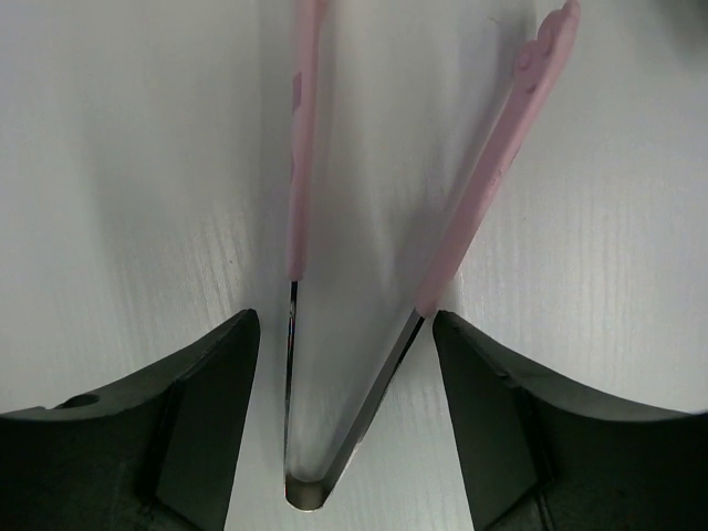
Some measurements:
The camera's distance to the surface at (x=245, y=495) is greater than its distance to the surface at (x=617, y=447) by 0.11 m.
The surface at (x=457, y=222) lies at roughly 0.15 m from the camera.
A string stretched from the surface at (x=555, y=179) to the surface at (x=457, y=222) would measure 0.04 m.
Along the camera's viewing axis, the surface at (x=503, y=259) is 0.15 m out.
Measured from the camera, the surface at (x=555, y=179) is 0.15 m away.
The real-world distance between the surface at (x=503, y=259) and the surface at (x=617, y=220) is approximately 0.04 m.
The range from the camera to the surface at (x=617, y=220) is 0.15 m.
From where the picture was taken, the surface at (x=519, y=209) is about 0.15 m away.
